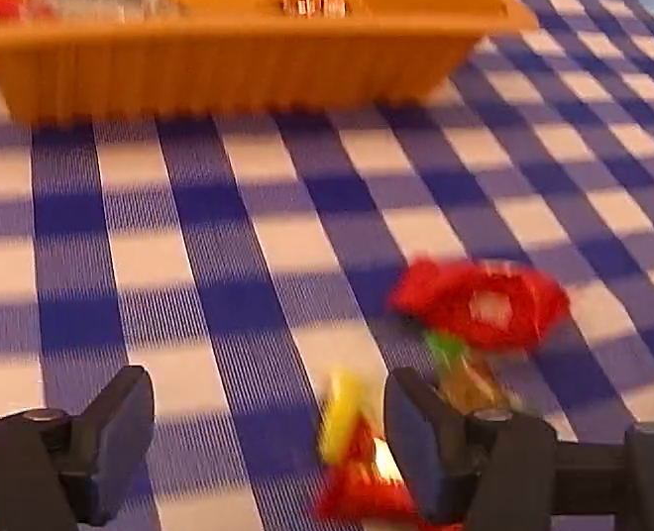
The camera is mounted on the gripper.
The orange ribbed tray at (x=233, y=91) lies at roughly 12.8 inches from the camera.
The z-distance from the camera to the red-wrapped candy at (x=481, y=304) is 9.9 inches.
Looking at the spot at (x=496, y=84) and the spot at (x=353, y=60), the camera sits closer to the spot at (x=353, y=60).
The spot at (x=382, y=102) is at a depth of 14.6 inches.
